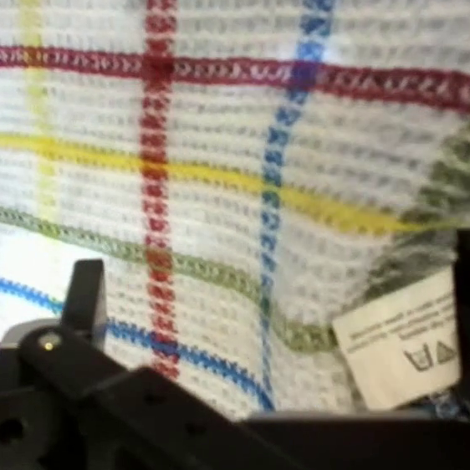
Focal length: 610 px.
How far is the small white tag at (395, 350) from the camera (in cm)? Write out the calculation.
Physical size ~ 2.5 cm
Edge pixels: (351, 370), (455, 324)
Size in pixels = sqrt((455 - 351)**2 + (370 - 324)**2) = 114 px
Distance = focal length * physical size / size in pixels = 610 * 2.5 / 114 = 13.4 cm
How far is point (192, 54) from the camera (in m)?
0.157
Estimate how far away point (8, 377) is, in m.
0.113
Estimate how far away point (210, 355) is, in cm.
18.4
